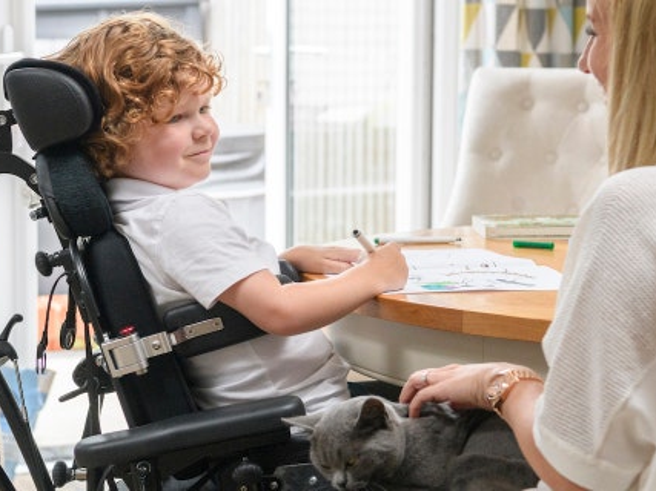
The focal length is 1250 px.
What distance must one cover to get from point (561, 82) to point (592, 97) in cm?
9

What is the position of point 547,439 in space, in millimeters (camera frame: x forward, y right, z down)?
(1055, 185, 164)

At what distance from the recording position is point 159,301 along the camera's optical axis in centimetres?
169

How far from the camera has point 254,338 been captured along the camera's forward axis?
1.75 meters

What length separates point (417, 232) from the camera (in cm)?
249

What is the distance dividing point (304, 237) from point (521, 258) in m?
1.76

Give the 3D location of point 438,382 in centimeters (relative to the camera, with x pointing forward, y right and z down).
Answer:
(143, 13, 16)

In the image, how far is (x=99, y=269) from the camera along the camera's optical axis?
1.62 m

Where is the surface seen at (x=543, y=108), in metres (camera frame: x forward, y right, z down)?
(3.17, 0.54, -0.35)

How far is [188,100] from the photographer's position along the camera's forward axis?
6.03 feet

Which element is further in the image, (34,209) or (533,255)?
(533,255)

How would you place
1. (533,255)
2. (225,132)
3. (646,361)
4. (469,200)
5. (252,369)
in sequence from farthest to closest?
1. (225,132)
2. (469,200)
3. (533,255)
4. (252,369)
5. (646,361)

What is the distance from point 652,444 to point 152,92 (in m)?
0.98

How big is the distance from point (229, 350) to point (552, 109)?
1653 mm

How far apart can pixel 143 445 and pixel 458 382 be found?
1.32 ft

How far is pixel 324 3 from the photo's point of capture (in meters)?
3.79

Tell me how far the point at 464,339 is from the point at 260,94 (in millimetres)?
2128

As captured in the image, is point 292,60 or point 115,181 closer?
point 115,181

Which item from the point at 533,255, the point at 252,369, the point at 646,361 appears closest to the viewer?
the point at 646,361

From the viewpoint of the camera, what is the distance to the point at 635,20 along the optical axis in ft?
3.53

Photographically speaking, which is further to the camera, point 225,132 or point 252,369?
point 225,132

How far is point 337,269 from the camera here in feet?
6.66

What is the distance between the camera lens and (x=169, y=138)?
1.82 metres
